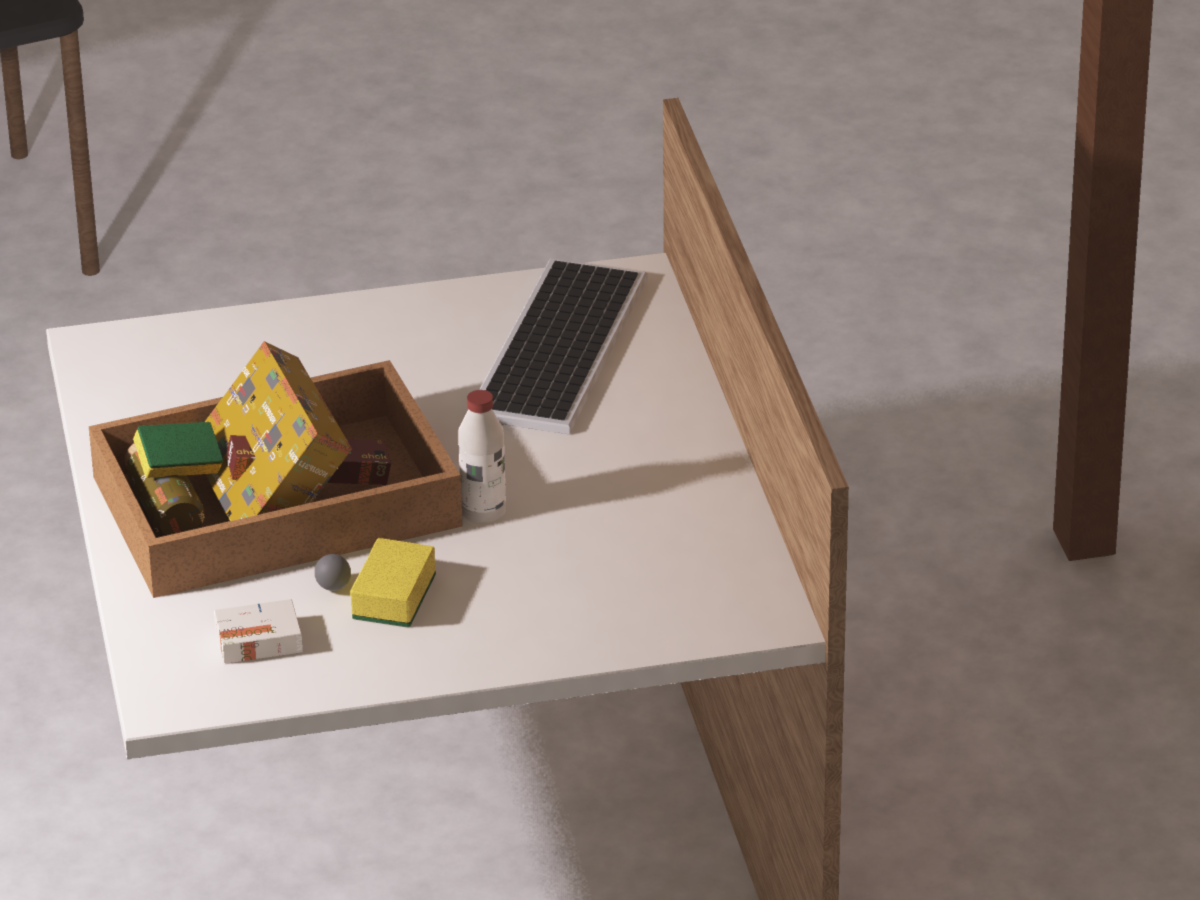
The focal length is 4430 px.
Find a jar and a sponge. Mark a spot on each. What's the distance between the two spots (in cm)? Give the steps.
Jar: pixel (165, 498), depth ≈ 518.8 cm
Sponge: pixel (393, 582), depth ≈ 508.4 cm
Difference across the image ≈ 28.8 cm
Depth difference = 518.8 - 508.4 = 10.4 cm
Distance = sqrt(difference across the image^2 + depth difference^2) = sqrt(28.8^2 + 10.4^2) = 30.6 cm
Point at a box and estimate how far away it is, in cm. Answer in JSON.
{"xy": [275, 436], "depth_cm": 518.6}
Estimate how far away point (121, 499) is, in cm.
518.8
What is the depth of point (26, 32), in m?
6.598
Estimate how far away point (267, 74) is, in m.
7.384
